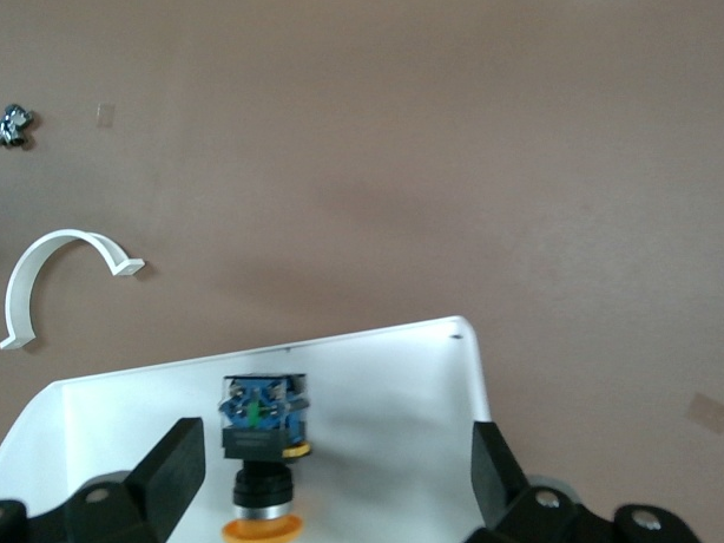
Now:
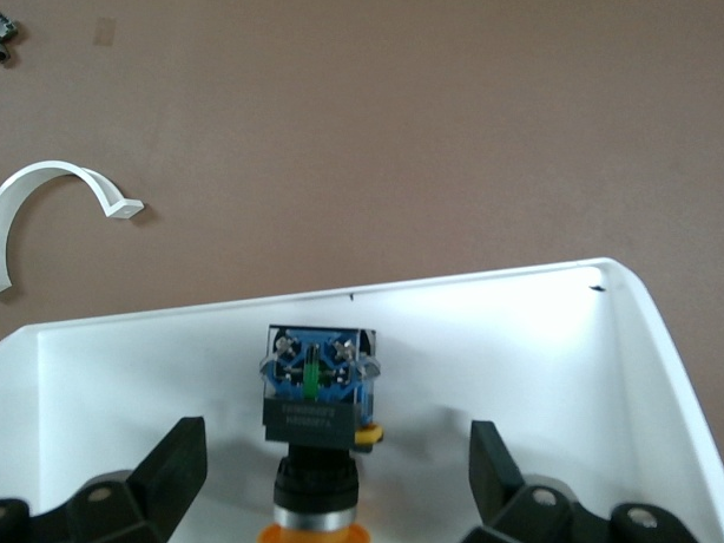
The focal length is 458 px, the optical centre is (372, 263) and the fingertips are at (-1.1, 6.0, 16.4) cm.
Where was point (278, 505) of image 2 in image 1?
[235, 504]
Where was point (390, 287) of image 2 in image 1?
[315, 342]
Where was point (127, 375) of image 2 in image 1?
[130, 416]
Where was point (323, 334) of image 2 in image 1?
[261, 381]
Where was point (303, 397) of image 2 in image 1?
[248, 426]
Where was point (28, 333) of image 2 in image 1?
[56, 387]
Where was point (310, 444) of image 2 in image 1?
[255, 459]
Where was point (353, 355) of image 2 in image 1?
[282, 395]
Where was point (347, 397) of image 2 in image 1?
[277, 425]
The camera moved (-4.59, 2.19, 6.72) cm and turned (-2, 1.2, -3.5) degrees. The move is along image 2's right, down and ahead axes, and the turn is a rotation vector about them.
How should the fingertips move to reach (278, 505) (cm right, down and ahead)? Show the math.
In image 1: (235, 504)
Lens distortion: small
Without the rotation = (235, 504) rotated by (2, -1.2, 3.5) degrees = (213, 477)
Shift in x = 213 − 278 = -65 px
Pixels from centre = 213 − 372 = -159 px
Depth = (focal length × move right − pixels from centre × move ahead) ÷ shift = (458 × (-4.59) − (-159) × 6.72) ÷ (-65) = (-2102.22 − (-1068.48)) ÷ (-65) = -1033.74 ÷ (-65) = 15.9 cm
Right of the camera = (x − centre x) × depth ÷ focal length = (278 − 372) × 15.9 ÷ 458 = -3.3 cm
Down from the camera = (y − centre y) × depth ÷ focal length = (505 − 263) × 15.9 ÷ 458 = 8.4 cm
From the fingertips = (right, down, depth) − fingertips = (-3.3, 8.4, 15.9) − (-1.1, 6.0, 16.4) = (-2.2, 2.4, -0.5) cm
Between the fingers? no
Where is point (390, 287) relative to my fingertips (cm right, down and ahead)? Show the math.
In image 1: (315, 342)
Lens distortion: small
Without the rotation = (315, 342) rotated by (2, -1.2, 3.5) degrees = (301, 322)
Shift in x = 301 − 390 = -89 px
Pixels from centre = 301 − 372 = -71 px
Depth = (focal length × move right − pixels from centre × move ahead) ÷ shift = (458 × (-4.59) − (-71) × 6.72) ÷ (-89) = (-2102.22 − (-477.12)) ÷ (-89) = -1625.1 ÷ (-89) = 18.3 cm
Right of the camera = (x − centre x) × depth ÷ focal length = (390 − 372) × 18.3 ÷ 458 = 0.7 cm
Down from the camera = (y − centre y) × depth ÷ focal length = (287 − 263) × 18.3 ÷ 458 = 1.0 cm
From the fingertips = (right, down, depth) − fingertips = (0.7, 1.0, 18.3) − (-1.1, 6.0, 16.4) = (1.8, -5.0, 1.9) cm
Between the fingers? no
